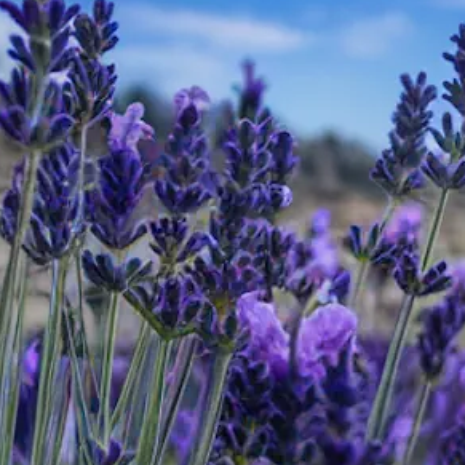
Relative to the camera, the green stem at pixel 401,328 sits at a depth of 17.8 in.
